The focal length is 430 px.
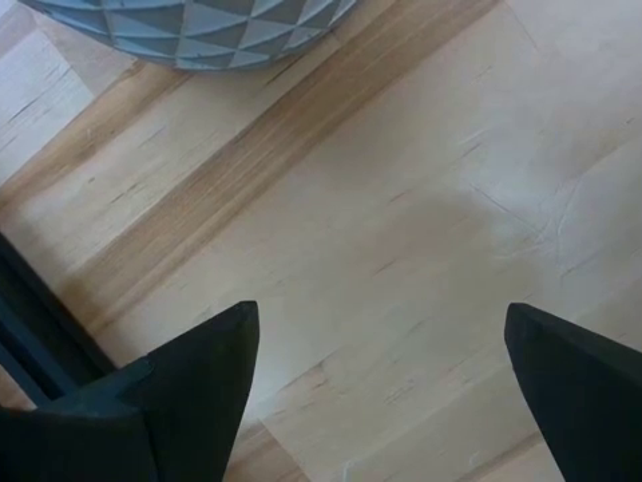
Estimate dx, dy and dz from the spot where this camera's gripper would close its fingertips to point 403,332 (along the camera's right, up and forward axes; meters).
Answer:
(0.018, -0.018, 0.070)

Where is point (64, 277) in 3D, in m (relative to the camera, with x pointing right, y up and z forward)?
(-0.105, -0.015, 0.183)

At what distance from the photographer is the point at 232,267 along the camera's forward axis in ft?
0.601

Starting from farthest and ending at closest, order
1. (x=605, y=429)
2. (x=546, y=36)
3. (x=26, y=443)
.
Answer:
(x=546, y=36) > (x=605, y=429) > (x=26, y=443)

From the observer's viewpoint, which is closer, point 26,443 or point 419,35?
point 26,443

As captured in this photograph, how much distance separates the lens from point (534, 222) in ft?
0.558

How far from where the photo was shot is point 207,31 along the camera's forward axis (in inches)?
4.32

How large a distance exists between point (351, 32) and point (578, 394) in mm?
150

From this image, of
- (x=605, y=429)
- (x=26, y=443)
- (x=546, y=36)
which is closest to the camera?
(x=26, y=443)

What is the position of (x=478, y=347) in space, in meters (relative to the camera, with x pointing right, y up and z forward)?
(0.065, -0.044, 0.174)

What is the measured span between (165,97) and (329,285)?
0.100m

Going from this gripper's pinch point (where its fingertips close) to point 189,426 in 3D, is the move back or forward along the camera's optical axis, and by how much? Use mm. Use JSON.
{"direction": "back", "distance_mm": 38}

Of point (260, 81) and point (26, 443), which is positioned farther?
point (260, 81)

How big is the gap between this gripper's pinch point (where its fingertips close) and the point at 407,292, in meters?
0.072

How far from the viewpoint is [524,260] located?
171 mm

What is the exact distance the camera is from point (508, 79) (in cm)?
16.8

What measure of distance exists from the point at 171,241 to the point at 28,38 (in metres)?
0.096

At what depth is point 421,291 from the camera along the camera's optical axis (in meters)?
0.177

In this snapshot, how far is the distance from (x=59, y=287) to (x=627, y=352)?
19.7 centimetres

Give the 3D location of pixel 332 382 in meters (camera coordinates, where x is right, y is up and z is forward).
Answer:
(0.005, -0.060, 0.183)

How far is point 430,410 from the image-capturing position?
177 millimetres

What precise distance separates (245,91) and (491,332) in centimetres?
13.9

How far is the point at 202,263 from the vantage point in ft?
0.601

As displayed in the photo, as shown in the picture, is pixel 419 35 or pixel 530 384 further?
pixel 419 35

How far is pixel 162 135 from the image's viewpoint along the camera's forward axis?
17.7 centimetres

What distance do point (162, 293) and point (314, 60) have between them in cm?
11.4

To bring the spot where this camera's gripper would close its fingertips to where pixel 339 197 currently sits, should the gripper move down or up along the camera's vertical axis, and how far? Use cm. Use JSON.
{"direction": "up", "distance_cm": 3.8}
